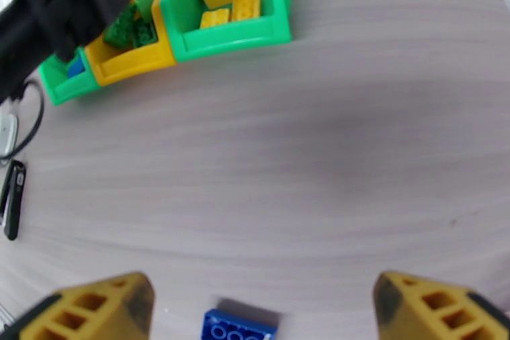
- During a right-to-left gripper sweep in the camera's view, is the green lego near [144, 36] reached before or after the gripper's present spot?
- After.
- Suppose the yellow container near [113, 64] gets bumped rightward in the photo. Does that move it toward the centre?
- Yes.
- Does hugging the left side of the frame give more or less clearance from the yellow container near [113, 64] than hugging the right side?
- Less.
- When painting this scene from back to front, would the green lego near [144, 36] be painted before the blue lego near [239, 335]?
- Yes.
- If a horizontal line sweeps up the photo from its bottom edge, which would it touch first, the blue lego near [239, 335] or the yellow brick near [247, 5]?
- The blue lego.
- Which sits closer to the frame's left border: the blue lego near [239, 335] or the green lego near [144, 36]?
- The green lego.
